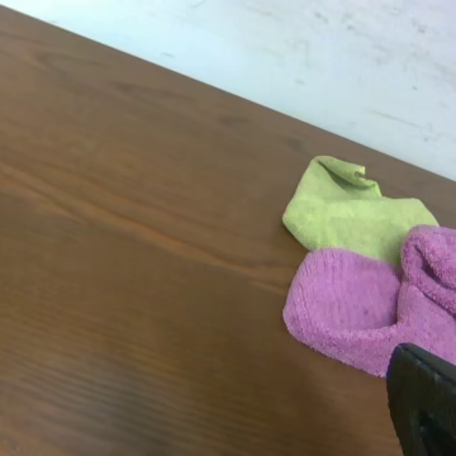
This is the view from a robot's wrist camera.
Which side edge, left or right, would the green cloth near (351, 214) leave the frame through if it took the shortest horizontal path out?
Right.

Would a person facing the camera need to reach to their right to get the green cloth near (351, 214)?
No.

